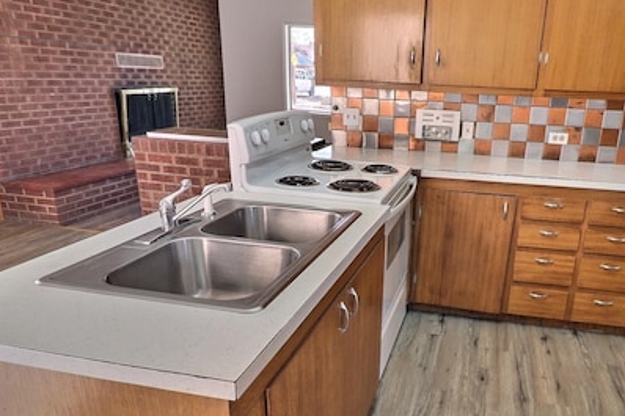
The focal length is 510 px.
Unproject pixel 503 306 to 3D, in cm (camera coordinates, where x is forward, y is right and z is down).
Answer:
(276, 108, 56)

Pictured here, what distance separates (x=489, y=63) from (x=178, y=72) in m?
5.05

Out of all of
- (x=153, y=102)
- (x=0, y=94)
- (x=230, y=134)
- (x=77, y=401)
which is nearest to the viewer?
(x=77, y=401)

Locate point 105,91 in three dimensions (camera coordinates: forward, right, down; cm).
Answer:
(572, -206, -116)

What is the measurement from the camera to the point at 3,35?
4.66 meters

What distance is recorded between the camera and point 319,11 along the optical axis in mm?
2935

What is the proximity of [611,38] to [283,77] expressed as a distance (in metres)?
5.71

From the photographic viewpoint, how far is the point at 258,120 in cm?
252

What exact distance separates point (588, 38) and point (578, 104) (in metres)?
0.44

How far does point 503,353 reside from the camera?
2510mm

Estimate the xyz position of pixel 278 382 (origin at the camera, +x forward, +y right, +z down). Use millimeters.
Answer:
(1035, -66, 355)

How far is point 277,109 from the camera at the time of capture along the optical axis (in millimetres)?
7842

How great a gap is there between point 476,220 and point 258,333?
199 centimetres

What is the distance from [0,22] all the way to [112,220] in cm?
175

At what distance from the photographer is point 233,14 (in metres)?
7.65

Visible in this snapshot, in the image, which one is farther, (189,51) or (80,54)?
(189,51)

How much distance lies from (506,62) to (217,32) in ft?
19.1

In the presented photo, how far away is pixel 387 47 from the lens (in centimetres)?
287

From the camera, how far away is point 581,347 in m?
2.53

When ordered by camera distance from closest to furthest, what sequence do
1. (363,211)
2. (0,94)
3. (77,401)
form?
(77,401) → (363,211) → (0,94)

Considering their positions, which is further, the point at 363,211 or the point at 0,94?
the point at 0,94

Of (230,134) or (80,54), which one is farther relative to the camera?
(80,54)

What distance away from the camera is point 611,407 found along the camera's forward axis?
2040 mm
